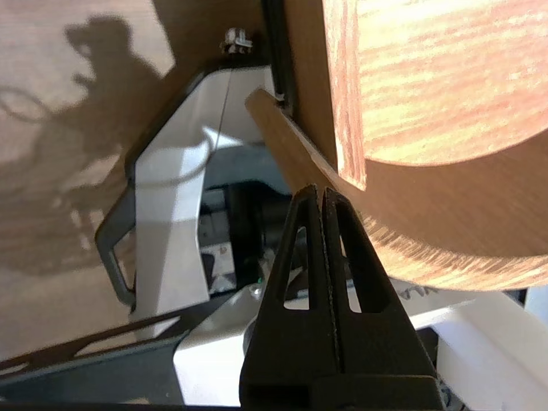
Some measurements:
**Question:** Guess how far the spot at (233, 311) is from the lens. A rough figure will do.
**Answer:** 31 cm

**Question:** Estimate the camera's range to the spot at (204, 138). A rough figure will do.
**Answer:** 47 cm

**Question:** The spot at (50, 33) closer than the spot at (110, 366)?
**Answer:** No

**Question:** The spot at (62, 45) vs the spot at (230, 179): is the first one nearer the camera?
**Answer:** No

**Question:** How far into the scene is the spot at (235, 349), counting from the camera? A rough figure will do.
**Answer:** 29 cm

